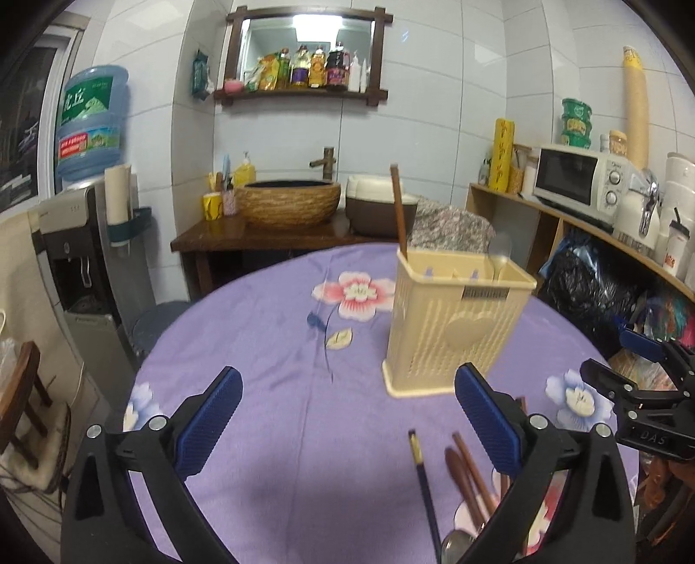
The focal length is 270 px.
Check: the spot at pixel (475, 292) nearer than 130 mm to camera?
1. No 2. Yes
1
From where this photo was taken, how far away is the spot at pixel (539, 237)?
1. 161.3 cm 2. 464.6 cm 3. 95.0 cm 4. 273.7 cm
3
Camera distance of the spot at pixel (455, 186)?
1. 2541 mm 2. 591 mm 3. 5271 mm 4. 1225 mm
4
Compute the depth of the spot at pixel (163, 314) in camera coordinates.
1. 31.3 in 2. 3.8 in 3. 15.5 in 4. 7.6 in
1
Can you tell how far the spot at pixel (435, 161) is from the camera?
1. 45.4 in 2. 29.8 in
1
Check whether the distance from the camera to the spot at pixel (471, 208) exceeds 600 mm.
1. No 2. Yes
2
